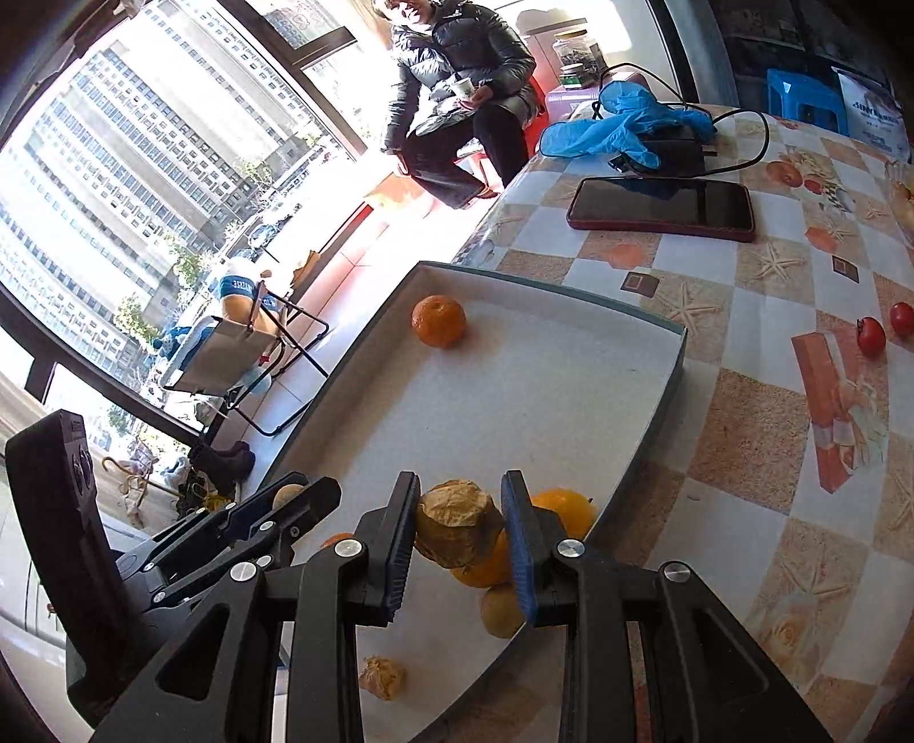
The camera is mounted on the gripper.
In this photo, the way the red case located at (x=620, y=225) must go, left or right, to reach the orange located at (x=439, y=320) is left.
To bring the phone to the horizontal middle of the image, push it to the left.
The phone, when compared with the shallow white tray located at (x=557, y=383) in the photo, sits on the right.
